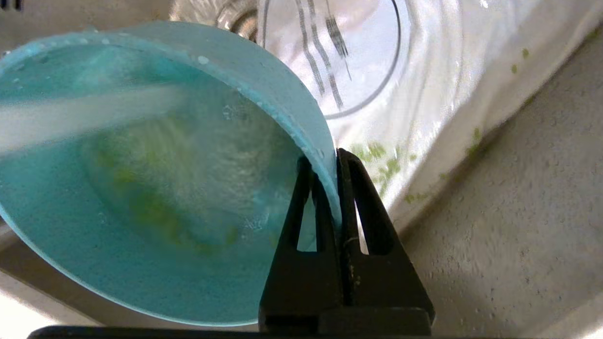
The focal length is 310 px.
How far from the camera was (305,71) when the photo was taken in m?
0.34

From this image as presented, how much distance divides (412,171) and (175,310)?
0.29m

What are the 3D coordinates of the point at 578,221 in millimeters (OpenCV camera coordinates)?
(179, 34, 199)

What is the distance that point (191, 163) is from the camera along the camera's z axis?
17.2cm

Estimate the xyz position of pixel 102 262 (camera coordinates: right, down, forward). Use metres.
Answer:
(-0.100, 0.047, 0.154)

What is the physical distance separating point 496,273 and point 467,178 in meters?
0.13

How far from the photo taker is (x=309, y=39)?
331 mm

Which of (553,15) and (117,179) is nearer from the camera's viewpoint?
(117,179)

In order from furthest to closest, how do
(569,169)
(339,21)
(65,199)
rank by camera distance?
(339,21) → (569,169) → (65,199)

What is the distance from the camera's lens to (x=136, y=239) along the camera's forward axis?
17.0 cm

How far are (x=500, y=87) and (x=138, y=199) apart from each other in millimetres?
332

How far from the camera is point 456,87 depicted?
12.47 inches

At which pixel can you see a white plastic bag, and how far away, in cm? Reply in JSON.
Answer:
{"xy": [426, 93], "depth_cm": 32.5}

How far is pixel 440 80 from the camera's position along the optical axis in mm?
317

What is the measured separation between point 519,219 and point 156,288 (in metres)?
0.26

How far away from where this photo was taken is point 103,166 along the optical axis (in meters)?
0.16

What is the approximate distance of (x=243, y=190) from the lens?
175 mm

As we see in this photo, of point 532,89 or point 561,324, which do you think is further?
point 532,89
